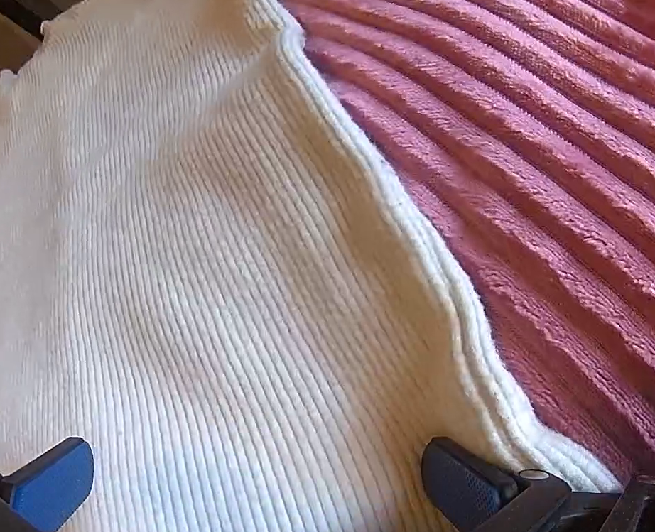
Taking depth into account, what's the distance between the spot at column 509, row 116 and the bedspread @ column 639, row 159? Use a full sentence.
The direct distance between the spot at column 509, row 116 and the bedspread @ column 639, row 159 works out to 1.7 inches.
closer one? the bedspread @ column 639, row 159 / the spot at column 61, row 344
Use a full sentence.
In the comparison between the bedspread @ column 639, row 159 and the spot at column 61, row 344, the closer to the camera is the bedspread @ column 639, row 159.
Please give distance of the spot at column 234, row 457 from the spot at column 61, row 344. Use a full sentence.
As the crow flies, the spot at column 234, row 457 to the spot at column 61, row 344 is 4.3 inches.
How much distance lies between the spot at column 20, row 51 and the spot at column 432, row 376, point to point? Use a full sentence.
The direct distance between the spot at column 20, row 51 and the spot at column 432, row 376 works out to 72.8 inches.
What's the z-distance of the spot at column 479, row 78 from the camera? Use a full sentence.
From the lens, the spot at column 479, row 78 is about 6.5 inches away.
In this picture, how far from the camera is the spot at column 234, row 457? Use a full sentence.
Measured from the camera, the spot at column 234, row 457 is 6.1 inches away.
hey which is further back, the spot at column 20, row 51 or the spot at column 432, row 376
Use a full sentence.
Looking at the spot at column 20, row 51 and the spot at column 432, row 376, the one further back is the spot at column 20, row 51.
